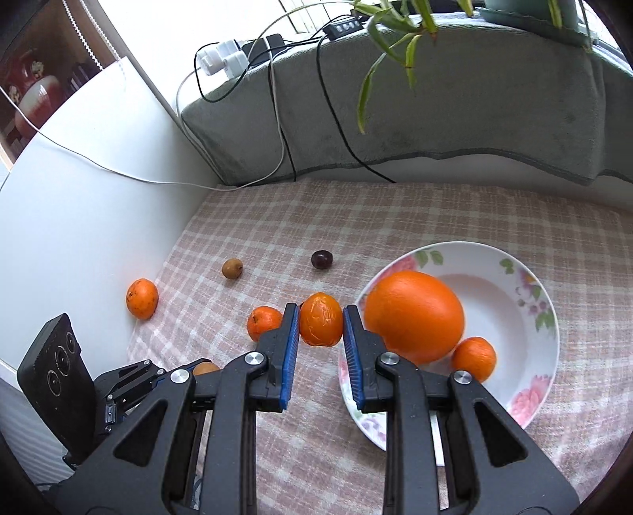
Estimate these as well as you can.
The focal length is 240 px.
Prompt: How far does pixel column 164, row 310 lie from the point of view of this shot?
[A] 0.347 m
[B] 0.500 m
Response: [A]

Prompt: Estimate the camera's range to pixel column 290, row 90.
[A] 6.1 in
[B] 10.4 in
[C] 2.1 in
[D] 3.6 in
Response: [B]

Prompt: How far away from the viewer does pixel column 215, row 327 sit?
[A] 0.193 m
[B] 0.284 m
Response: [B]

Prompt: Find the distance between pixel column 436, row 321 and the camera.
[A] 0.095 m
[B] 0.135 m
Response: [B]

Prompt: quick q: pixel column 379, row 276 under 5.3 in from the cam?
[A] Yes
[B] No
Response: [B]

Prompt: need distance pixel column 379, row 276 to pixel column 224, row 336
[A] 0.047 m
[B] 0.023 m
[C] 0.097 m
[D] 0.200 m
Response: [D]

